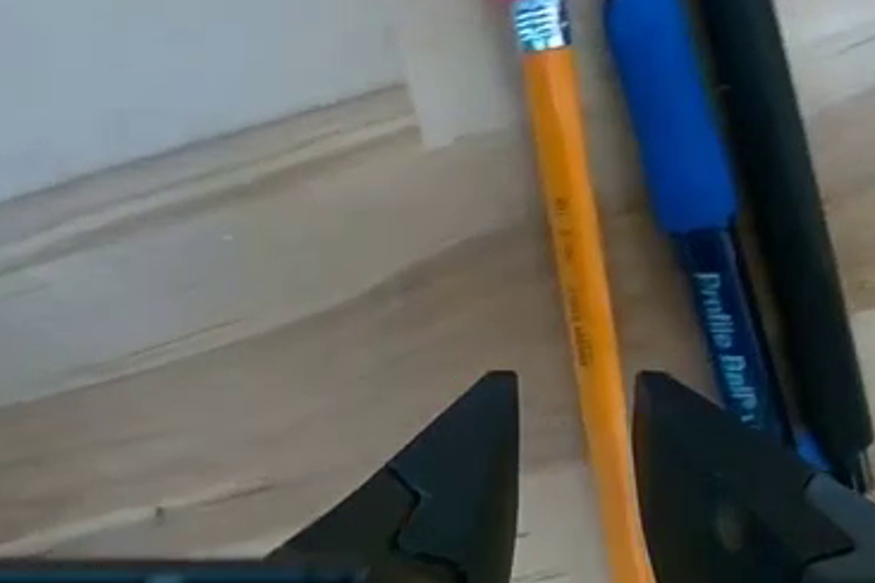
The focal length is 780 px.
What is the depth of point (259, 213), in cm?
11.6
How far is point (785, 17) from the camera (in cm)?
11.0
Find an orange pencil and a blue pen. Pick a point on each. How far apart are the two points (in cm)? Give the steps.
Orange pencil: pixel (570, 295), depth ~ 11.5 cm
Blue pen: pixel (687, 175), depth ~ 11.0 cm
Offset in the image plane ~ 2.4 cm
Depth offset = 11.5 - 11.0 = 0.5 cm
Distance = sqrt(offset in the image plane**2 + depth offset**2) = sqrt(2.4**2 + 0.5**2) = 2.5 cm
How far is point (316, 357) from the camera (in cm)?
12.2
